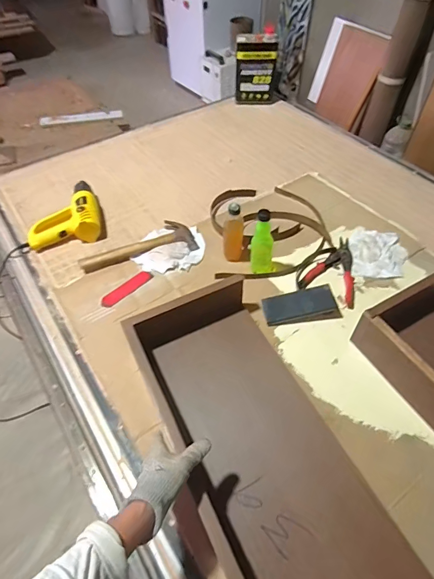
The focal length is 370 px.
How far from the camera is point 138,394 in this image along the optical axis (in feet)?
2.570

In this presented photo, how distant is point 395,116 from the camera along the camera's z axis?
2.181 m

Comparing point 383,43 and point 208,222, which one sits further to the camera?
point 383,43

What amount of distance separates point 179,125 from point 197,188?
0.461 meters

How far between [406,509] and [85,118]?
8.991 ft

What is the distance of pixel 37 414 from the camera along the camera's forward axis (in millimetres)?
1449

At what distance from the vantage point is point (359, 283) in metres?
0.966

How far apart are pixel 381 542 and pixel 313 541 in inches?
4.21

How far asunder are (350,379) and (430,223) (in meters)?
0.588

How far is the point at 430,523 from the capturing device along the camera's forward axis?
2.114 feet

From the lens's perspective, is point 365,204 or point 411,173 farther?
point 411,173

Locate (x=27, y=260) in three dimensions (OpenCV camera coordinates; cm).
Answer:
(-54.4, -8.2, 106.2)

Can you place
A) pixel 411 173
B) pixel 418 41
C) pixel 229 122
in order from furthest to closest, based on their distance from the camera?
1. pixel 418 41
2. pixel 229 122
3. pixel 411 173

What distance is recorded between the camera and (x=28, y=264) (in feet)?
3.472

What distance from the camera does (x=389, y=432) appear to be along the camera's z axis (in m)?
0.735

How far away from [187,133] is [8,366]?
1207 mm

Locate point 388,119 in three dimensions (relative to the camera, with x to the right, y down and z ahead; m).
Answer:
(0.974, -0.966, 2.111)

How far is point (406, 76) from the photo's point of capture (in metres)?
1.966

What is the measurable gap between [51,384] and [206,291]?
461mm

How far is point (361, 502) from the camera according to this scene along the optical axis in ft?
2.068

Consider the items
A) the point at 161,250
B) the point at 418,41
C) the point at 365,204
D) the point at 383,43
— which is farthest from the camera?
the point at 383,43

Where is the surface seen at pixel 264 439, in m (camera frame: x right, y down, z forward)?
(0.091, 0.285, 0.706)

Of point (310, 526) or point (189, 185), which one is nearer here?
point (310, 526)
